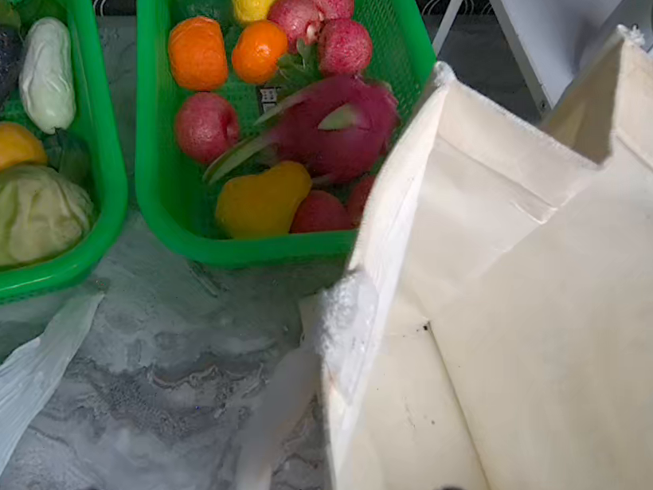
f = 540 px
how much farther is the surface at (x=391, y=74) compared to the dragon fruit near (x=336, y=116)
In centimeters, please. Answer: approx. 8.5 centimetres
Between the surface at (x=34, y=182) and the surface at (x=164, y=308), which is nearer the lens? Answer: the surface at (x=34, y=182)
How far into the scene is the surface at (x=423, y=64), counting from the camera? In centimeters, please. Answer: approx. 48.5 centimetres
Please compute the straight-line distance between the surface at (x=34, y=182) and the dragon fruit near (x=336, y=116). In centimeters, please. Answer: approx. 23.9 centimetres
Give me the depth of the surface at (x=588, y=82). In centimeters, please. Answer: approx. 24.5 centimetres
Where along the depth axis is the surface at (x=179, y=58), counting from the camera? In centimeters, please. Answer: approx. 49.2 centimetres
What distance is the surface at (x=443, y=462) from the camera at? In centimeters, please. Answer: approx. 42.9 centimetres
